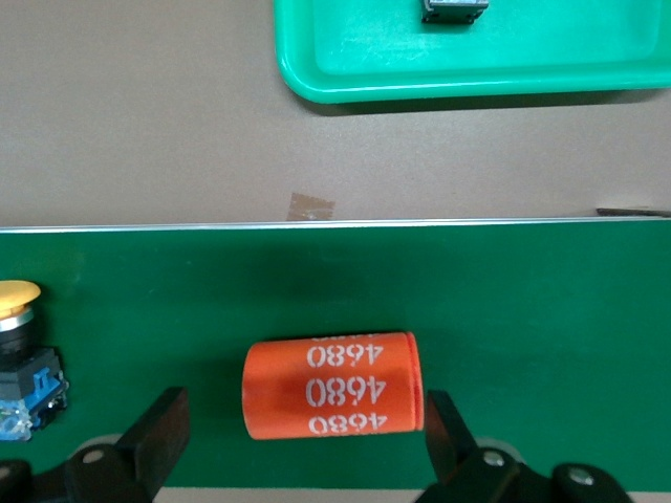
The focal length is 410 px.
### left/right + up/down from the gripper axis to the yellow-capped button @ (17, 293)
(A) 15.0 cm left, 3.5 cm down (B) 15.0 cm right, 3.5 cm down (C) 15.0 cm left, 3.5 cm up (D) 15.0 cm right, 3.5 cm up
(C) 15.0 cm left, 3.5 cm up

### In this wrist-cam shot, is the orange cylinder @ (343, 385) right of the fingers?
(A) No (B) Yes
(B) Yes

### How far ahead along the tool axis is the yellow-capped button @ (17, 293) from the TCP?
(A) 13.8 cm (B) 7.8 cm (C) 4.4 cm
(C) 4.4 cm

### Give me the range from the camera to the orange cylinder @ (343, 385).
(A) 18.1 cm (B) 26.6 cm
(A) 18.1 cm

